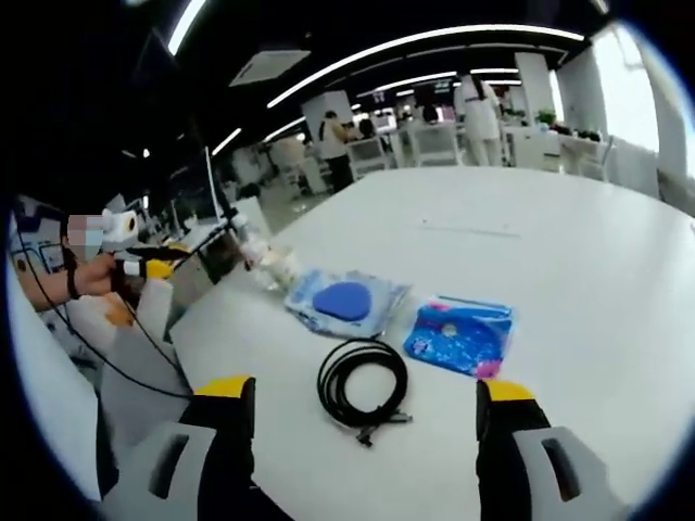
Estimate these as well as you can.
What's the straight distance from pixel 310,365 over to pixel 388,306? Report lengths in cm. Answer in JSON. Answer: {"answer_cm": 13.9}
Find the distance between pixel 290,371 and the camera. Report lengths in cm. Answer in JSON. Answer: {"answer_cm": 29.4}
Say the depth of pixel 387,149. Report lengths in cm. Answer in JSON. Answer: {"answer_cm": 282.0}
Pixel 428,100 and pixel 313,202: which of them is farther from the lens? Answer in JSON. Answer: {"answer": "pixel 313,202"}
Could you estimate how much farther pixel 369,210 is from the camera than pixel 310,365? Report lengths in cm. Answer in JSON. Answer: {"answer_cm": 41.2}
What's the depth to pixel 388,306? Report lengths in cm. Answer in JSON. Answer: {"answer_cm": 32.1}
